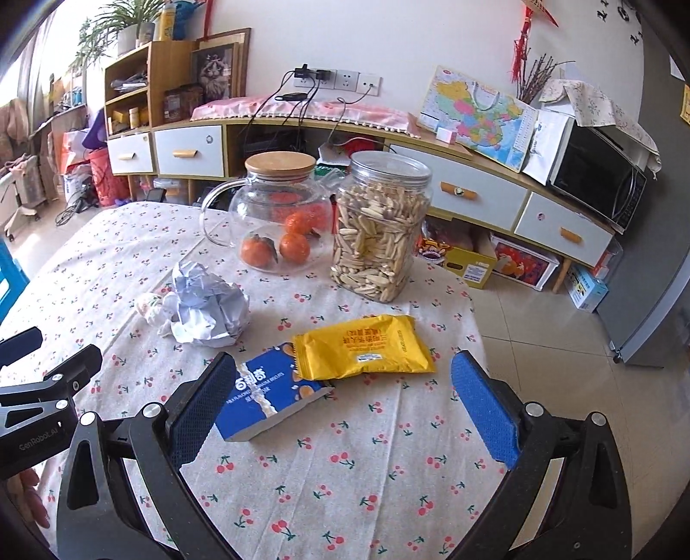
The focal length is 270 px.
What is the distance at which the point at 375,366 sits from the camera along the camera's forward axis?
8.70 inches

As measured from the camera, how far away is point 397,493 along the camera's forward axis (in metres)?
0.153

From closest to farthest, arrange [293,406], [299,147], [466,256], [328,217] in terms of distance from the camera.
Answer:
[293,406] < [328,217] < [466,256] < [299,147]

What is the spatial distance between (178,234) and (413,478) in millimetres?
429

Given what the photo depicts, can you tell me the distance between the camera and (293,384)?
0.655 ft

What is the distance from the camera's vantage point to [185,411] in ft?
0.211

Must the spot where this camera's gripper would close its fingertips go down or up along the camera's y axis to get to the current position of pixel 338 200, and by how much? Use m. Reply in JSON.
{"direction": "up", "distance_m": 0.117}

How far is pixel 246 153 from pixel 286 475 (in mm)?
933

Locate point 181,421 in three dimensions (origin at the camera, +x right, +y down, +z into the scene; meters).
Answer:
(-0.049, 0.042, 0.061)

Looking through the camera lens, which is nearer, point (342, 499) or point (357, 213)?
point (342, 499)

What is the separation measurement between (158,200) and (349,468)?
45.46 inches

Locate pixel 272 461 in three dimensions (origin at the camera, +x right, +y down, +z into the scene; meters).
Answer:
(-0.056, 0.138, 0.165)

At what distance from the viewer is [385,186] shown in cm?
23.2

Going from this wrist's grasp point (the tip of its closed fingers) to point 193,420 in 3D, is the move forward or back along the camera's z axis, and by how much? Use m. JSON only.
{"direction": "back", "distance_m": 0.062}

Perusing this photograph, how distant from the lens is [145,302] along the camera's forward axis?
22.5 cm

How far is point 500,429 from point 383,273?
0.235 meters

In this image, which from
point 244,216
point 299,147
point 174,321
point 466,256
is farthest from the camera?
point 299,147

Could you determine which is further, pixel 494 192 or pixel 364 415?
pixel 494 192

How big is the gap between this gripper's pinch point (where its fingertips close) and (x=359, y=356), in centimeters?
11.4

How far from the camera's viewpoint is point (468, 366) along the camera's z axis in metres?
0.092

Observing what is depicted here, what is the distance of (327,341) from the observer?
0.799 ft

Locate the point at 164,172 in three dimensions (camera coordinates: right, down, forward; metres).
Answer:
(-0.760, -0.456, 0.858)

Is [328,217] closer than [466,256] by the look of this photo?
Yes

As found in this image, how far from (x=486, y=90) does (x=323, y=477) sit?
1115 mm

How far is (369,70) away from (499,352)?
1.059m

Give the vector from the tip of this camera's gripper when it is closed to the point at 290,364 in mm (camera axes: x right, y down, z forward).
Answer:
(-47, 33, 83)

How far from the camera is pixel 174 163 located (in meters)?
0.822
